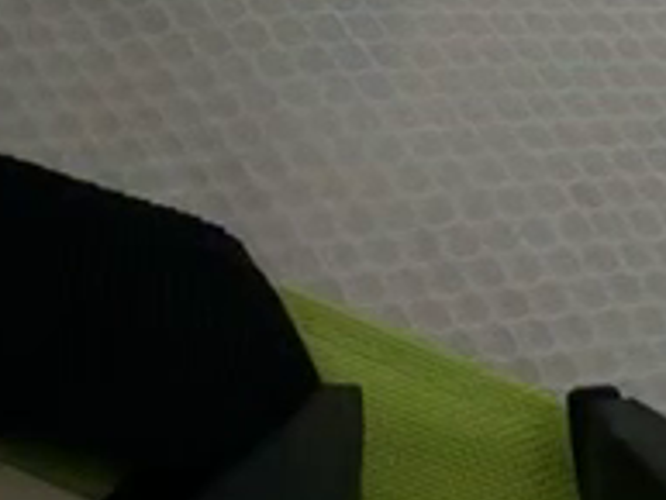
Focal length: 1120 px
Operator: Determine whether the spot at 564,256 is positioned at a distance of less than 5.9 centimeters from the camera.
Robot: No
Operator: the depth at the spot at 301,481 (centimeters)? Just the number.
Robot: 8.2
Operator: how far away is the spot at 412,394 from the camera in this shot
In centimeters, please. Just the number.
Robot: 11.5
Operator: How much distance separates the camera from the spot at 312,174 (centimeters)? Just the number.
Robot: 12.2
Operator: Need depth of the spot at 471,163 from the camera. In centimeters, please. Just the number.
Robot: 12.5
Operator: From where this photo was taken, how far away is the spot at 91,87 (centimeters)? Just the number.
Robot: 12.2
